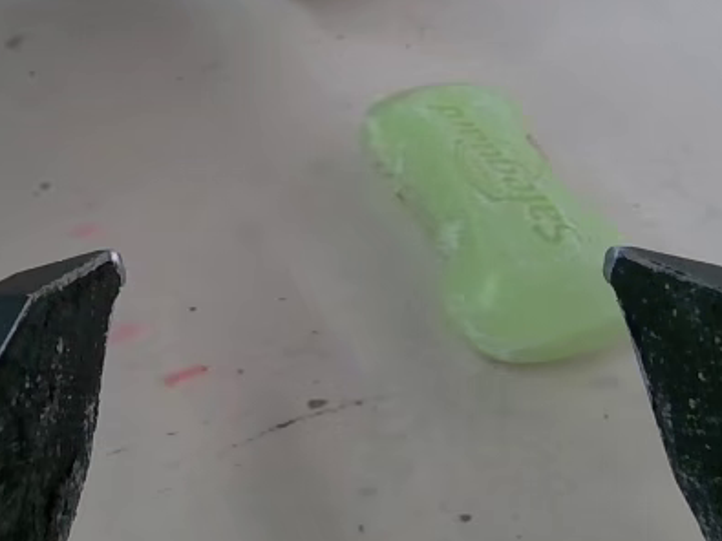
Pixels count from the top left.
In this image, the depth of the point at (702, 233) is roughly 20.7 cm.
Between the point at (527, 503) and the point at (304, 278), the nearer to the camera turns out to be the point at (527, 503).
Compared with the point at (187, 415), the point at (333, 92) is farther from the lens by 8.5 cm.
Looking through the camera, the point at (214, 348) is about 16.2 cm away.
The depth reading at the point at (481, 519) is 14.2 cm.
